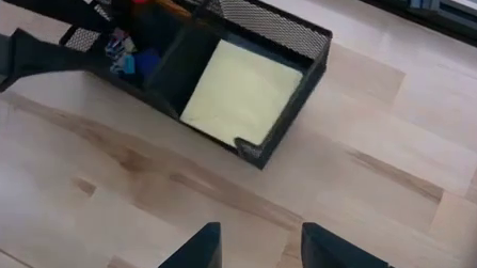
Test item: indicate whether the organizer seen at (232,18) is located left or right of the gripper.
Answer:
left
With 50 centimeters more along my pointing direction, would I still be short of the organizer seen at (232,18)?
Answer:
no
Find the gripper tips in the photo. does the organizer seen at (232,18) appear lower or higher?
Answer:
higher
